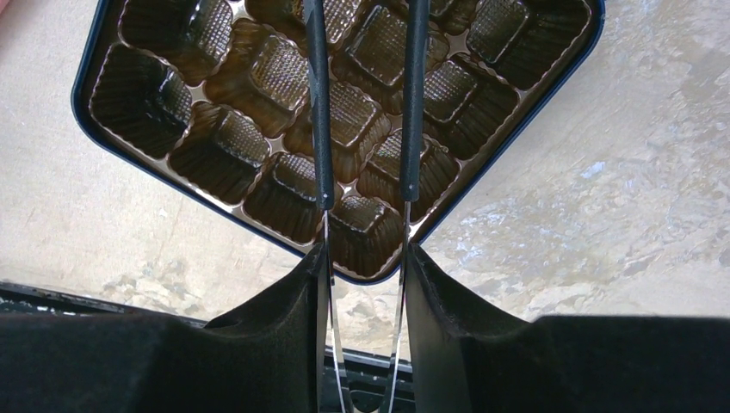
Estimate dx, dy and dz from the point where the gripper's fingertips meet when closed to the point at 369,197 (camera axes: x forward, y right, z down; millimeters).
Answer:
(74, 0, -24)

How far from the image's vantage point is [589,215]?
0.868 ft

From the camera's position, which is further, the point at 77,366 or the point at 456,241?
the point at 456,241

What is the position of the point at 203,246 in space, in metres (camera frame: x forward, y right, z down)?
(0.277, -0.125, 0.025)

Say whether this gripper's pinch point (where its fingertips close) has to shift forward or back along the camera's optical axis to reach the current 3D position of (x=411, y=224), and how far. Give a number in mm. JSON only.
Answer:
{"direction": "forward", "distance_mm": 59}

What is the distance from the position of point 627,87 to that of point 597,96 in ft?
0.059

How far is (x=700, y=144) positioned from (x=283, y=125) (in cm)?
26.4

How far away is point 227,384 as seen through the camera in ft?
0.144

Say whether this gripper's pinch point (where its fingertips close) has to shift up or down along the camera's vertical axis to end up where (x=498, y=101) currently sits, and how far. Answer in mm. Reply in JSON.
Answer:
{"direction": "up", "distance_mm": 72}

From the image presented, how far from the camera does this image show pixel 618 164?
0.247m

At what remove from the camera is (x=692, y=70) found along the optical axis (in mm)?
219

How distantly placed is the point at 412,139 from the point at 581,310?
26.2 centimetres

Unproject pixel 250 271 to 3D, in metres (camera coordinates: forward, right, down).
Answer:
(0.287, -0.093, 0.045)

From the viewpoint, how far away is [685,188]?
0.836 feet

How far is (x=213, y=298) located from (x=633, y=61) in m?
0.334

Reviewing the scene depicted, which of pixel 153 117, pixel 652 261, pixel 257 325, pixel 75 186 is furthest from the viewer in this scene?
pixel 652 261

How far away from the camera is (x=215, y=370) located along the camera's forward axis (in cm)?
4.0

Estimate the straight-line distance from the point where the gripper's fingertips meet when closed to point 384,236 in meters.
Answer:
0.087

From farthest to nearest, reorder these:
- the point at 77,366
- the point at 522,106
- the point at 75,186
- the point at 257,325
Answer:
1. the point at 75,186
2. the point at 522,106
3. the point at 257,325
4. the point at 77,366

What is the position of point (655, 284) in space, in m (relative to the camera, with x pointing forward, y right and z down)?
(0.293, 0.225, 0.057)

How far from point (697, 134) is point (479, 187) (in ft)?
0.461

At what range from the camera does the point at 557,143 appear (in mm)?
240

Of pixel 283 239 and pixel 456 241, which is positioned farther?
pixel 456 241

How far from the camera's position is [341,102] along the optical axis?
22.0cm

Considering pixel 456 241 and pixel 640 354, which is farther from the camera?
pixel 456 241

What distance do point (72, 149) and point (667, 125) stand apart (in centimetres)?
38.4

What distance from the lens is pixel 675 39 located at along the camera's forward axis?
211mm
